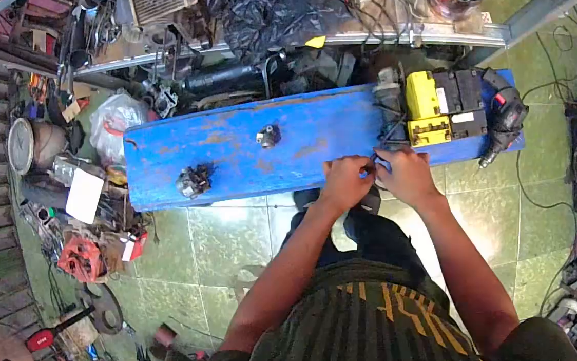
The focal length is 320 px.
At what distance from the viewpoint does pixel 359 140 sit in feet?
2.807

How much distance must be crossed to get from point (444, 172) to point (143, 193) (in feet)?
3.875

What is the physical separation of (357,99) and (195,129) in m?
0.485

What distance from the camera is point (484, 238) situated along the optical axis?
126.0 centimetres

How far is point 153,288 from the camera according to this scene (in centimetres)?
152.8

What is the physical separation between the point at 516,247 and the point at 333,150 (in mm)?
1120

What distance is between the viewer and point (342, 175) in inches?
20.83

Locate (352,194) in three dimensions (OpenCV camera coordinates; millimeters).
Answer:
(104, 24, 517)

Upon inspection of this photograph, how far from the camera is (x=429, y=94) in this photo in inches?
27.88

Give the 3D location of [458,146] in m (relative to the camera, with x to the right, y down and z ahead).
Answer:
(0.458, -0.084, 0.767)

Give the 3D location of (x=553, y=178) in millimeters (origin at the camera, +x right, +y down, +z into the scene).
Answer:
(1313, 32, 1185)

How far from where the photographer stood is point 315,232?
46.9cm

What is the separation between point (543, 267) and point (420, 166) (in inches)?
53.79

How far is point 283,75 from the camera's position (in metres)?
1.177

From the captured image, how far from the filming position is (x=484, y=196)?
1.254 metres

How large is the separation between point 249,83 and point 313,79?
0.286m

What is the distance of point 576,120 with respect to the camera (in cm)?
104.6

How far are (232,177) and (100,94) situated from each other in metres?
1.076
